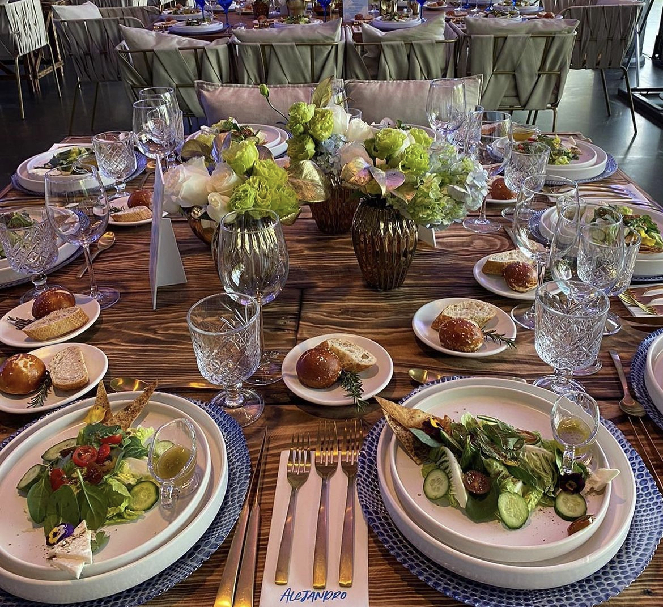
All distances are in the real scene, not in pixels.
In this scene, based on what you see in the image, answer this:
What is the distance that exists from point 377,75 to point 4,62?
565 cm

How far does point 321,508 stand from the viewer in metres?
0.82

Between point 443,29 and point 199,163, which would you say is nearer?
point 199,163

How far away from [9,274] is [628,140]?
4.74m

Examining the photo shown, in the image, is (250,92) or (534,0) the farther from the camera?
(534,0)

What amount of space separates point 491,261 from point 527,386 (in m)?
0.47

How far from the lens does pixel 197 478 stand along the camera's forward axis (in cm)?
84

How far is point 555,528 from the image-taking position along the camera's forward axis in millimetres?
744

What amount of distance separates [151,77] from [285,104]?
164 centimetres

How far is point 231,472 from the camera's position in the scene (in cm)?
87

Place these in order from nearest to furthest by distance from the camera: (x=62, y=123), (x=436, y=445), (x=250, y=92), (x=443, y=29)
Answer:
1. (x=436, y=445)
2. (x=250, y=92)
3. (x=443, y=29)
4. (x=62, y=123)

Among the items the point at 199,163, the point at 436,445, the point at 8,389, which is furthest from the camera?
the point at 199,163

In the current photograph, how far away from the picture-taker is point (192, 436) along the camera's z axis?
0.88 meters

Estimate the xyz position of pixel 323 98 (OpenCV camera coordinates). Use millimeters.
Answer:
(-17, -457, 1309)

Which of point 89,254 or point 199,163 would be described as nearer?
point 199,163

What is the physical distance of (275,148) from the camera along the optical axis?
80.0 inches

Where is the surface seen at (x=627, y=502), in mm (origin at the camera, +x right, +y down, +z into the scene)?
(380, 256, 754)

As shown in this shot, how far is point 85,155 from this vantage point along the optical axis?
195cm

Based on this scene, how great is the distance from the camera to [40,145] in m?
4.88

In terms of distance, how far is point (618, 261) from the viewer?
105cm

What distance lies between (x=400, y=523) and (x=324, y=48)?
309 cm

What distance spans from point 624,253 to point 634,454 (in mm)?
378

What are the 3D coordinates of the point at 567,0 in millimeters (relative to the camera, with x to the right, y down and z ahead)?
(2323, -2979, 5781)
